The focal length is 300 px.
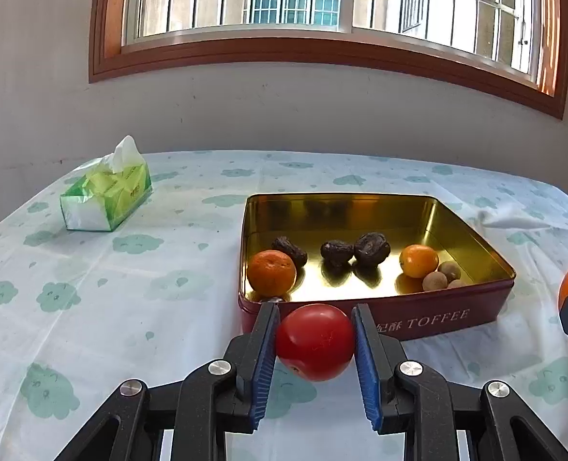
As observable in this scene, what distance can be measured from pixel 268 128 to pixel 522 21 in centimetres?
108.6

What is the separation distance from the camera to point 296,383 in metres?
0.182

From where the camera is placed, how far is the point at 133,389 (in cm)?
6.8

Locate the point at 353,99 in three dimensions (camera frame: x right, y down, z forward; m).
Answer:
(0.174, -0.340, 0.699)

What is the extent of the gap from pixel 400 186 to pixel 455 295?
354 mm

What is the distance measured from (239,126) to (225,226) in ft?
1.550

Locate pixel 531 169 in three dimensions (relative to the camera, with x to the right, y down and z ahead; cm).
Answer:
(81.5, -20.9, 72.3)

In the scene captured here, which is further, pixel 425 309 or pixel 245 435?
pixel 425 309

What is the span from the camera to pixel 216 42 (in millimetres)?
644

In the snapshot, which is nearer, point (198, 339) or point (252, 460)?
point (252, 460)

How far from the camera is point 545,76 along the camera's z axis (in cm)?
60.0

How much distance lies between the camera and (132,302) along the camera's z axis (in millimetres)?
243

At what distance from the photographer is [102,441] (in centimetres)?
5.0

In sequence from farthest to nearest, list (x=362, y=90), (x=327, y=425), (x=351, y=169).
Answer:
(x=362, y=90) > (x=351, y=169) > (x=327, y=425)

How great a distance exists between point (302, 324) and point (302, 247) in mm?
226

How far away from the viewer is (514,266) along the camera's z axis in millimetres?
287

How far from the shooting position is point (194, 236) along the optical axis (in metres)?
0.345

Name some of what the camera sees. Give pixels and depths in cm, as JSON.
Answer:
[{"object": "tissue pack", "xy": [107, 194], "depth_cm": 34.0}, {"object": "tin", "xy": [434, 323], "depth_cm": 20.3}]
